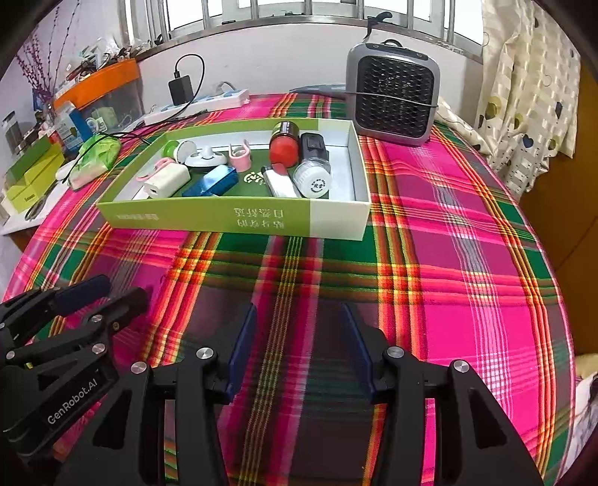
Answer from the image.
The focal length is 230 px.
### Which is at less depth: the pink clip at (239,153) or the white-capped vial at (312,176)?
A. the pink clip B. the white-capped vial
B.

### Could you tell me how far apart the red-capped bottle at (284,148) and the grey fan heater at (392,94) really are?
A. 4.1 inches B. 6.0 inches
B.

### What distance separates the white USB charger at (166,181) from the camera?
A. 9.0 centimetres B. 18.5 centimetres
B.

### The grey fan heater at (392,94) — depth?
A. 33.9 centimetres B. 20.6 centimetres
B.

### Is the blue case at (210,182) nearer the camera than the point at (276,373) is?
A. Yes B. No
B.

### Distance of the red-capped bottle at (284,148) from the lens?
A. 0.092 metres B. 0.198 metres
B.

